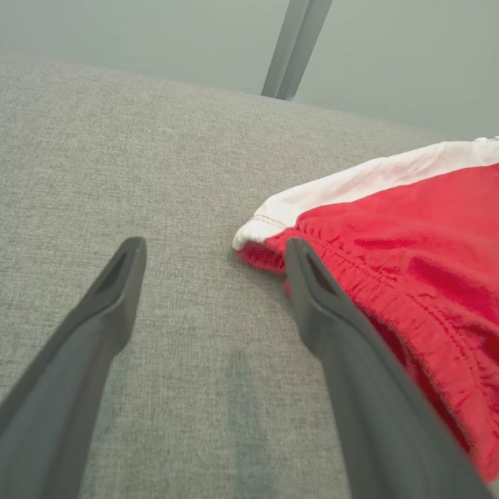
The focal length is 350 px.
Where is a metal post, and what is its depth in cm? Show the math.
Position in the image: (298, 41)
Edges: (280, 31), (314, 45)
Apparent span = √((314 − 280)² + (45 − 31)²) = 37 px
True span ≈ 6.1 cm
Depth = focal length × true span / apparent span = 350 × 6.1 / 37 = 57.7 cm
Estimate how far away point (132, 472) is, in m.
0.11
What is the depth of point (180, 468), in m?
0.11
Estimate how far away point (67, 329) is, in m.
0.07
